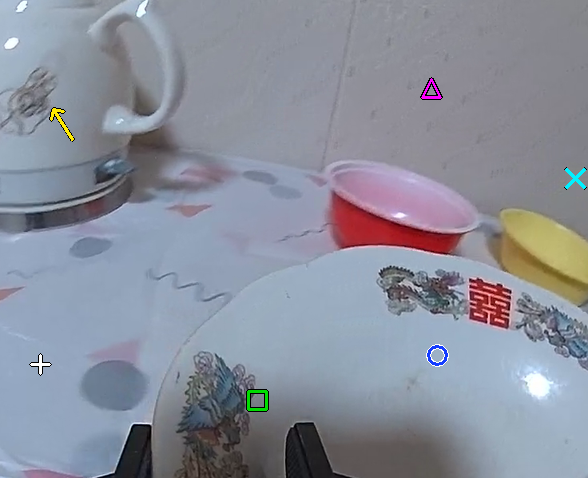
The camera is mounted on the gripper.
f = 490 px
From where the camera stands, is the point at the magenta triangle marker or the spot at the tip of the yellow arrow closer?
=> The spot at the tip of the yellow arrow.
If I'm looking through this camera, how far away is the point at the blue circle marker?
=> 16.7 cm.
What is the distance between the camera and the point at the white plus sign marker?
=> 19.6 cm.
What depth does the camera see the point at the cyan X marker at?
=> 50.7 cm.
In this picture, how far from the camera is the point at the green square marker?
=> 12.4 cm.
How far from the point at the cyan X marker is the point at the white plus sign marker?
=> 56.3 cm.
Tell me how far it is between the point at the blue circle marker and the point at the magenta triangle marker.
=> 34.8 cm.
